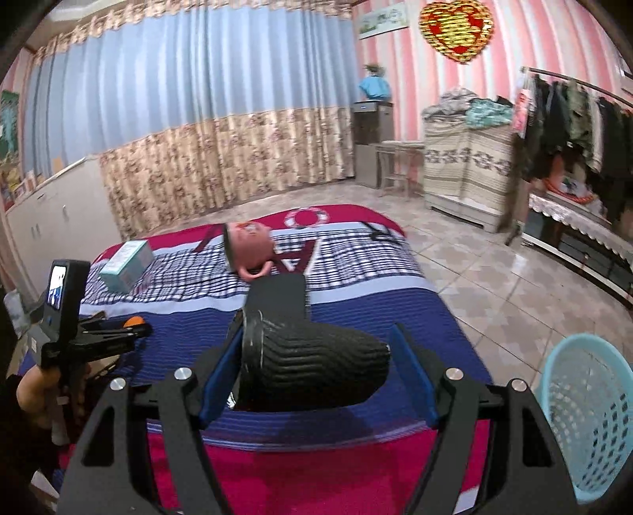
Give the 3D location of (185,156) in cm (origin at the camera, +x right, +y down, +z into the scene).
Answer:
(-125.4, -97.9, 191.7)

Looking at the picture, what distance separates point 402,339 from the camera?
3.79 inches

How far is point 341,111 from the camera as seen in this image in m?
2.508

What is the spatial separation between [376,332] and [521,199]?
2.040 m

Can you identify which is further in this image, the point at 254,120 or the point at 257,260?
the point at 254,120

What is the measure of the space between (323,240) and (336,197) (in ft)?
6.783

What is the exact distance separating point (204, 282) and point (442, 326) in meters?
0.341

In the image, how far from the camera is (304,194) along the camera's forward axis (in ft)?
8.393

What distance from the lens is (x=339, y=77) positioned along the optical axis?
2.295m

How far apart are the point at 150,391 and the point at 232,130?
2514 millimetres

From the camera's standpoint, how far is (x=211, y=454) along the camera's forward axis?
5.31 inches

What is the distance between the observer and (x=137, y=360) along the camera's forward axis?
0.723ft

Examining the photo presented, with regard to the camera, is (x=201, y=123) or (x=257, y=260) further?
(x=201, y=123)

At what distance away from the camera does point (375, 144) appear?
2.352 metres

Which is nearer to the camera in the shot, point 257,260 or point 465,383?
point 465,383

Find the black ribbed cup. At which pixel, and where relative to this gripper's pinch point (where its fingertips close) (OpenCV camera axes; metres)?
(313, 369), offset (-0.003, 0.010, -0.033)

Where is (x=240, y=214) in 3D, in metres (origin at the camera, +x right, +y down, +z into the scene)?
(-0.723, -0.422, 2.178)

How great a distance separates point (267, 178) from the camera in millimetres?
2513

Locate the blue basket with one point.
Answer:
(582,416)
